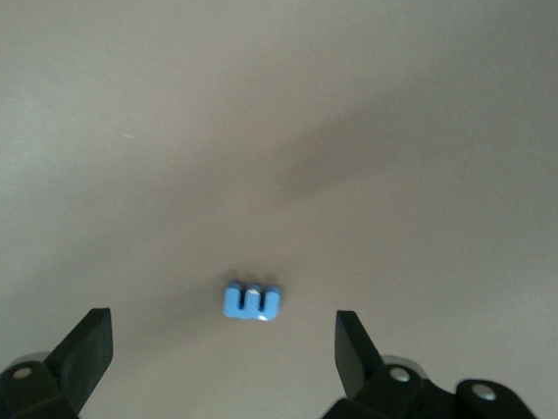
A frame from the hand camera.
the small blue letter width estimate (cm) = 2.5
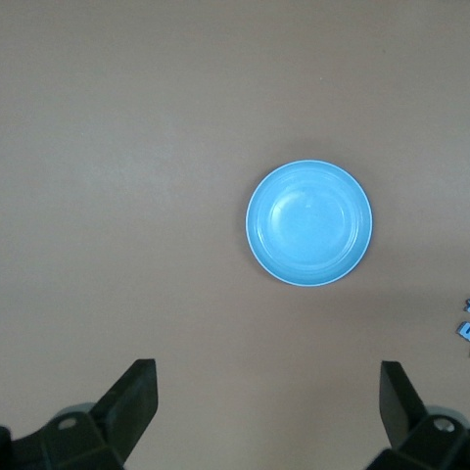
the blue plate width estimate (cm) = 20.1
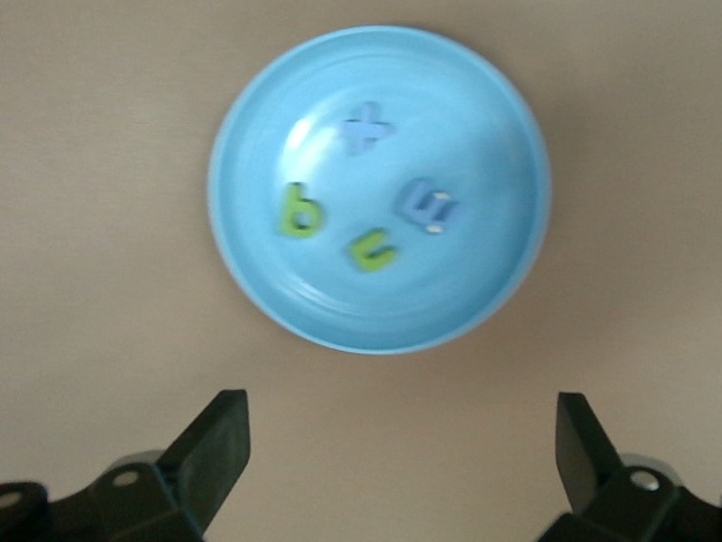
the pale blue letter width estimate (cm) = 2.5
